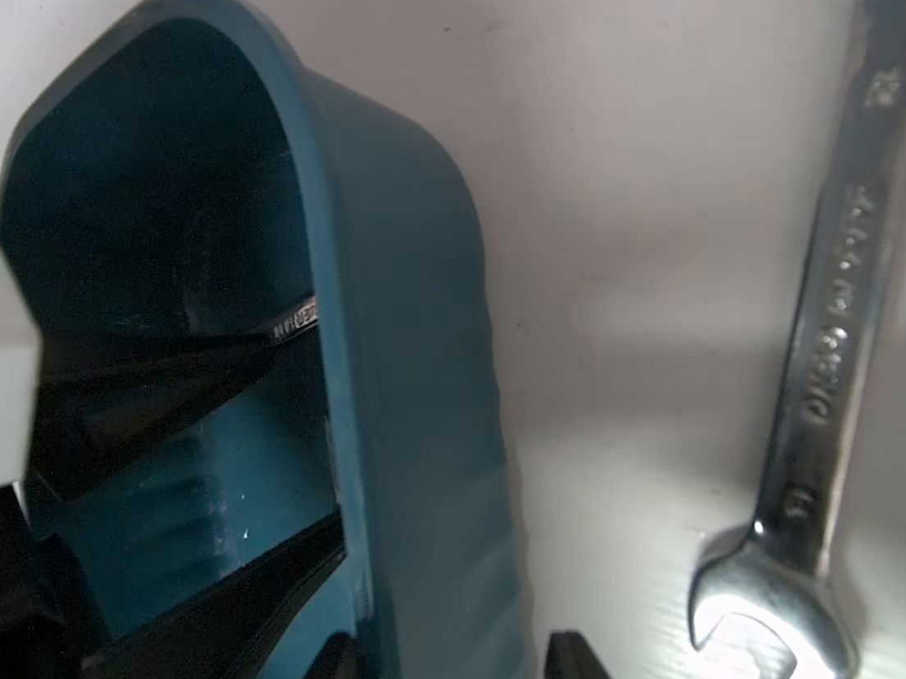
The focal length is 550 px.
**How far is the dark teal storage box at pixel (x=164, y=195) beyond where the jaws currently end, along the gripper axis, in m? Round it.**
0.12 metres ahead.

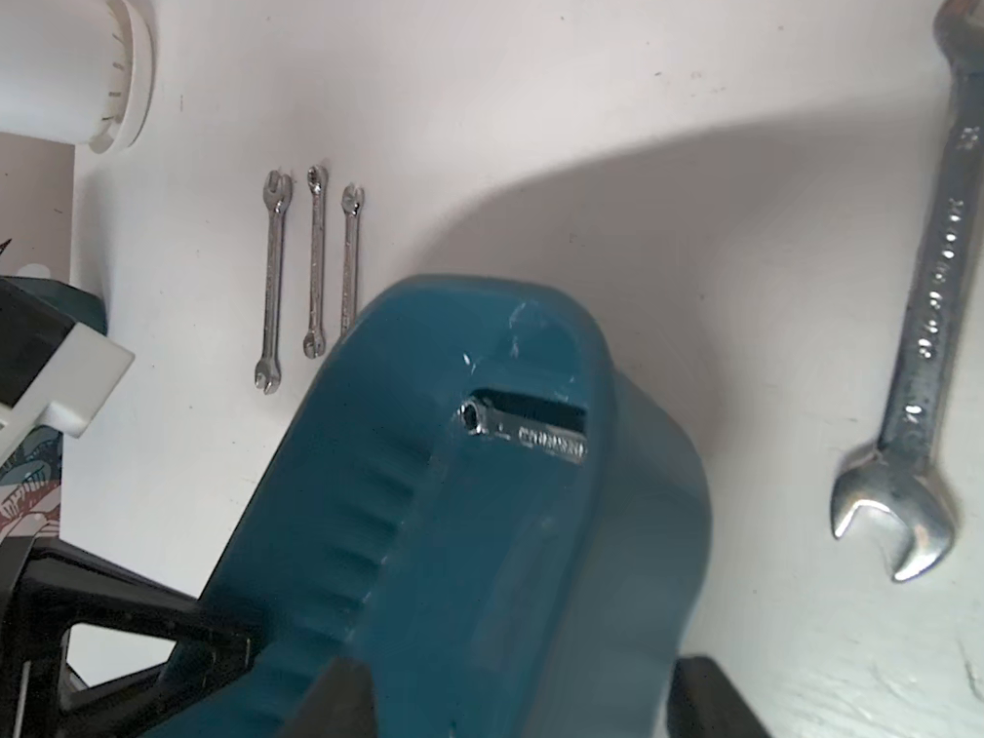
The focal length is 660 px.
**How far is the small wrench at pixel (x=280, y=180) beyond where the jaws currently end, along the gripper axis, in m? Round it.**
0.32 metres ahead.

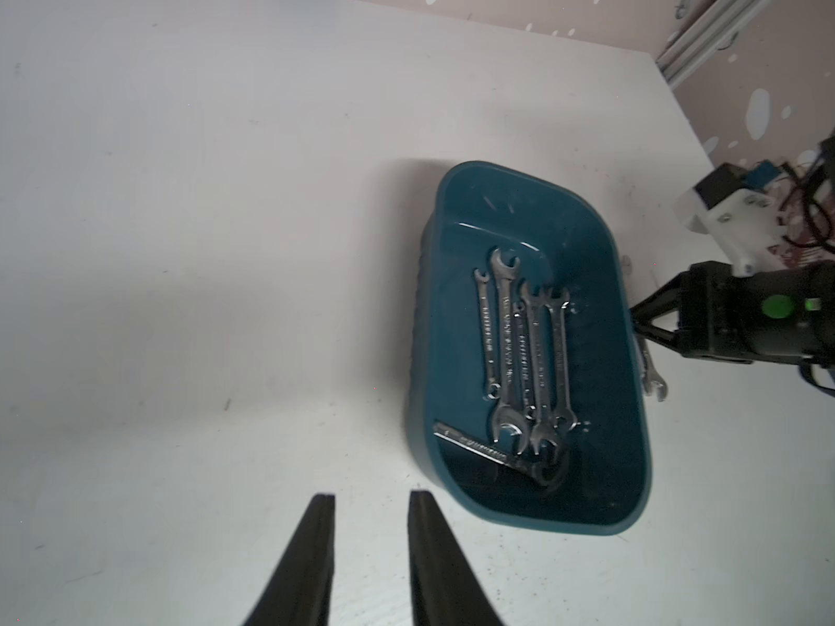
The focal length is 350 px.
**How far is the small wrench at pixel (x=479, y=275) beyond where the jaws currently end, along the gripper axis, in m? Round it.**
0.24 metres ahead.

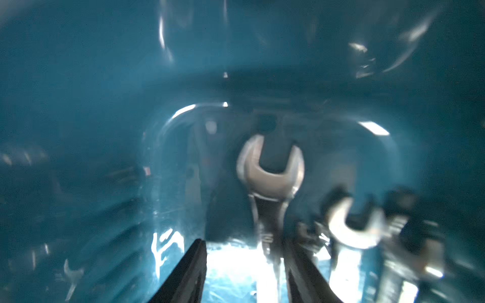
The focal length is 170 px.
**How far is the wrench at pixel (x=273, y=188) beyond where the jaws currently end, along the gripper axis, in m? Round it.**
0.01 metres ahead.

